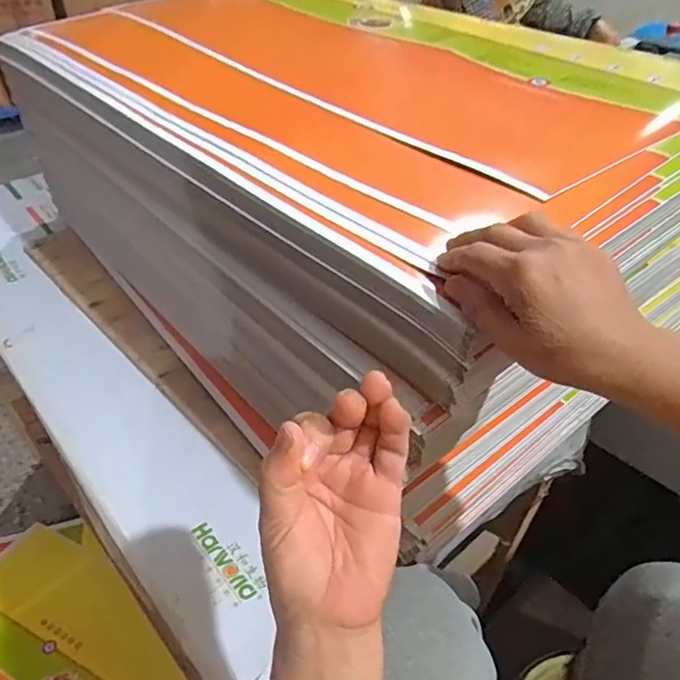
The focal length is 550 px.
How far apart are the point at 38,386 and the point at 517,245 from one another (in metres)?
0.596

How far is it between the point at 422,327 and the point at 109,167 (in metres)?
0.474

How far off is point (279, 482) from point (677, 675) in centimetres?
35.6

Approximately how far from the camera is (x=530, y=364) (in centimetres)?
32.0

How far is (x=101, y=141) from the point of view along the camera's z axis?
0.646 meters

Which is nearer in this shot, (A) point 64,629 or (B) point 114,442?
(B) point 114,442

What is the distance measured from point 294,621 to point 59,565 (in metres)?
1.355

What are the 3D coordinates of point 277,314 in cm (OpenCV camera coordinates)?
(-5.4, -2.0, 48.2)

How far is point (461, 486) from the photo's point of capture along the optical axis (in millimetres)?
512

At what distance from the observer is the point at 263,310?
0.497 metres

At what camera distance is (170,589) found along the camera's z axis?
1.607ft

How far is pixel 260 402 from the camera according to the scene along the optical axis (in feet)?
2.000

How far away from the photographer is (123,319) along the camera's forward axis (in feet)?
2.539

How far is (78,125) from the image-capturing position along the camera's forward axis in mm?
672

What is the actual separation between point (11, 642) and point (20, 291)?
0.864 m

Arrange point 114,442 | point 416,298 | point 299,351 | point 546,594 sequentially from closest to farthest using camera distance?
1. point 416,298
2. point 299,351
3. point 114,442
4. point 546,594

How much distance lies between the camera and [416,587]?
427 millimetres

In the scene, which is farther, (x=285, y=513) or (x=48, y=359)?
(x=48, y=359)

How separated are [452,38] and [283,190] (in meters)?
0.418

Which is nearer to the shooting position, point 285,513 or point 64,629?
point 285,513

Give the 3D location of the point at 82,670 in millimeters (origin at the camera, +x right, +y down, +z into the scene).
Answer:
(-581, 746, 1180)

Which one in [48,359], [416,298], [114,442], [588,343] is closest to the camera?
[588,343]

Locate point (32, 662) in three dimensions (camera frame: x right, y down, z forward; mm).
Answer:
(-682, 715, 1162)
